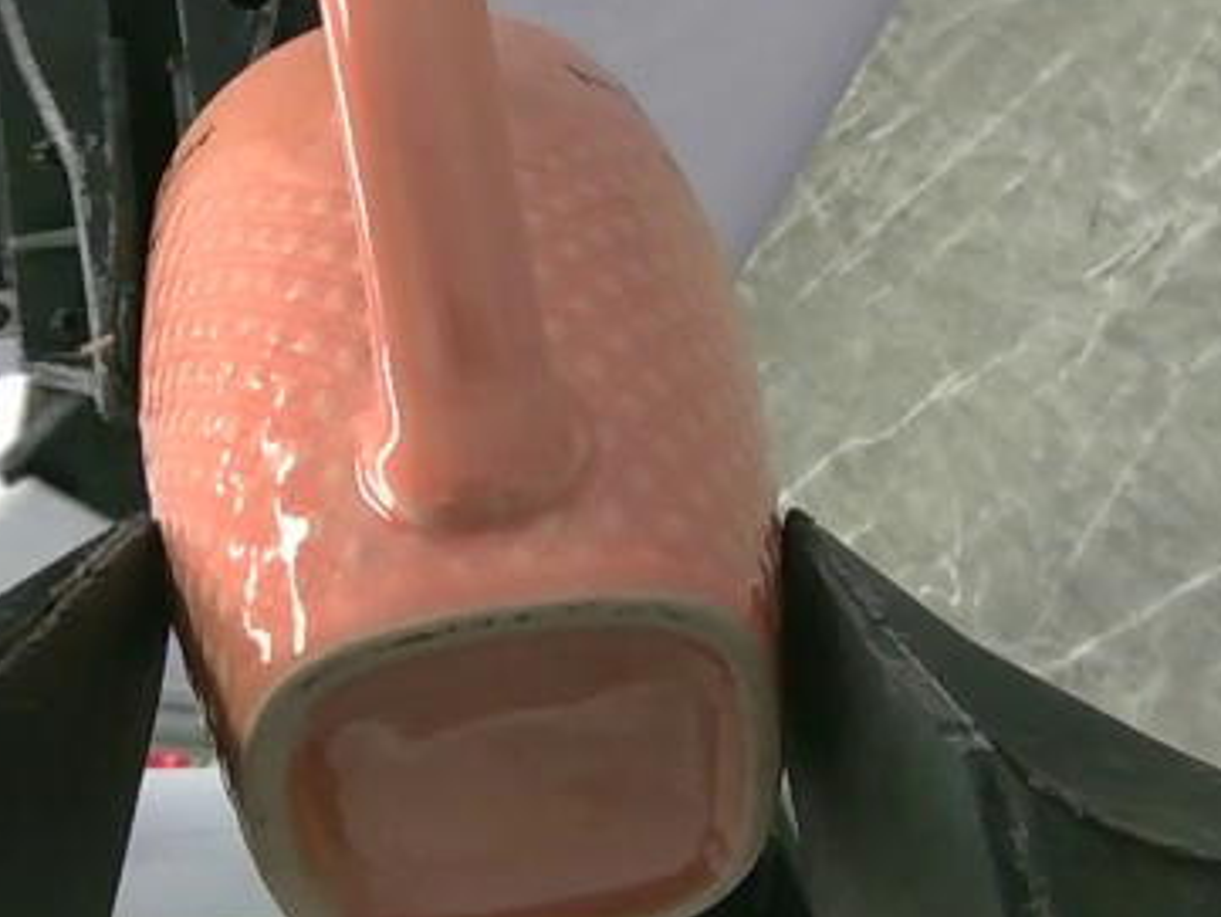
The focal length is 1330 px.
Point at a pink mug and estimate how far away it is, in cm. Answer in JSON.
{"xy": [454, 421], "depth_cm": 11.1}
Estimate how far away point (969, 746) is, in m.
0.08
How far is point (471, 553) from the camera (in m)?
0.11
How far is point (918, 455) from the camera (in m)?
0.59
